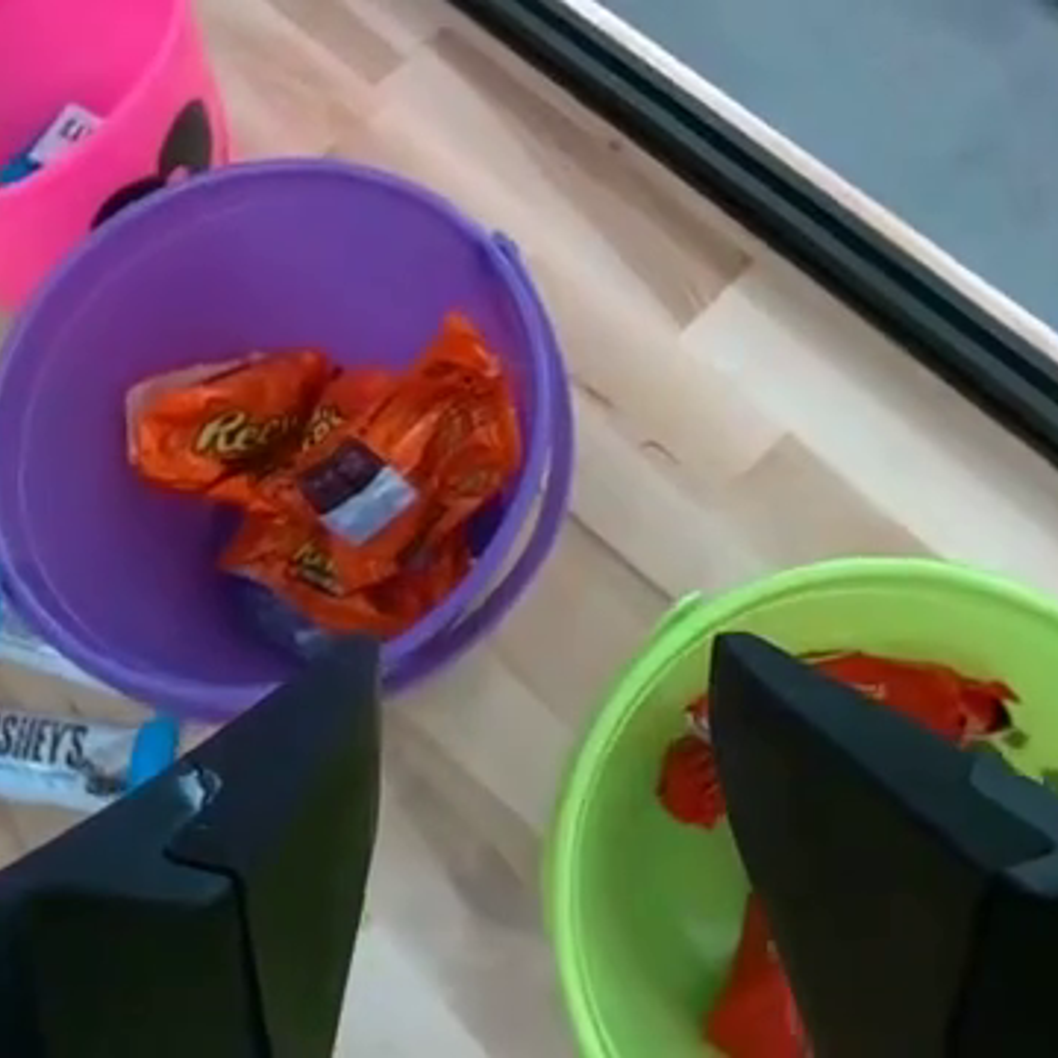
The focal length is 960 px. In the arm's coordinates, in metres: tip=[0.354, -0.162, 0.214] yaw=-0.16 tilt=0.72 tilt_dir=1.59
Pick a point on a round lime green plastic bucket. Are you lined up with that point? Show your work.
Round lime green plastic bucket: pixel (645, 883)
Spot straight below the gripper: (599, 774)
Error right in the image ≈ 0.010 m
Error up in the image ≈ -0.023 m
Image right, in the arm's axes = (cos(yaw), sin(yaw)) = (cos(-0.16), sin(-0.16)) = (0.987, -0.159)
Image up, in the arm's axes = (-sin(yaw), cos(yaw)) = (0.159, 0.987)
Move = error right * image right + error up * image up = 0.010 * (0.987, -0.159) + (-0.023) * (0.159, 0.987) = (0.006, -0.024) m
Goal = tip + move = (0.354, -0.162) + (0.006, -0.024) = (0.360, -0.186) m
Length of the move = sqrt(0.006^2 + (-0.024)^2) = 0.025 m
Lined up (within 0.02 m)? 0.025 >= 0.02, so no
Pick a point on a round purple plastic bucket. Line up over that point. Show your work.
Round purple plastic bucket: pixel (286, 254)
Spot straight below the gripper: (599, 774)
Error right in the image ≈ -0.087 m
Error up in the image ≈ 0.153 m
Image right, in the arm's axes = (cos(yaw), sin(yaw)) = (cos(-0.16), sin(-0.16)) = (0.987, -0.159)
Image up, in the arm's axes = (-sin(yaw), cos(yaw)) = (0.159, 0.987)
Move = error right * image right + error up * image up = -0.087 * (0.987, -0.159) + 0.153 * (0.159, 0.987) = (-0.062, 0.165) m
Goal = tip + move = (0.354, -0.162) + (-0.062, 0.165) = (0.292, 0.003) m
Length of the move = sqrt((-0.062)^2 + 0.165^2) = 0.176 m
Already lined up (within 0.02 m)? 0.176 >= 0.02, so no
